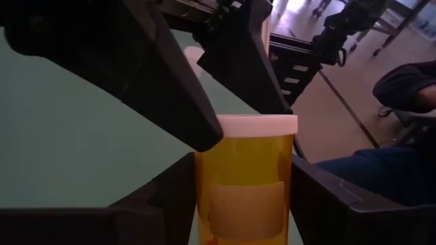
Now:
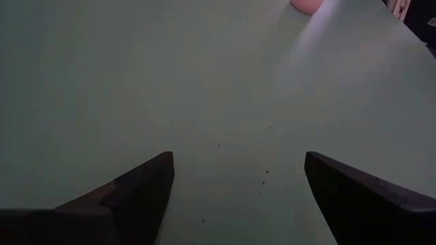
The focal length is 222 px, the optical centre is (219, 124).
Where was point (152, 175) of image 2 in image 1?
on the gripper
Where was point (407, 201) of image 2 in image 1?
on the gripper
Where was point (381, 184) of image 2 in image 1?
on the gripper
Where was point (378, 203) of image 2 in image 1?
on the gripper
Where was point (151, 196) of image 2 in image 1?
on the gripper
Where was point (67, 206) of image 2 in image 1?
on the gripper
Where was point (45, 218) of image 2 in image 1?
on the gripper
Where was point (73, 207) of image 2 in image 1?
on the gripper
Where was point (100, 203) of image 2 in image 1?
on the gripper
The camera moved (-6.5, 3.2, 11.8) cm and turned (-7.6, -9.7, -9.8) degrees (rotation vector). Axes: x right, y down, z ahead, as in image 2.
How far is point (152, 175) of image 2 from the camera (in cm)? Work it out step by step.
Same point in image 1: it moves with the camera, so can't triangulate
Depth ≈ 8.2 cm
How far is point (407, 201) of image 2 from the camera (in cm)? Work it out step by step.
Same point in image 1: it moves with the camera, so can't triangulate
Depth ≈ 6.0 cm
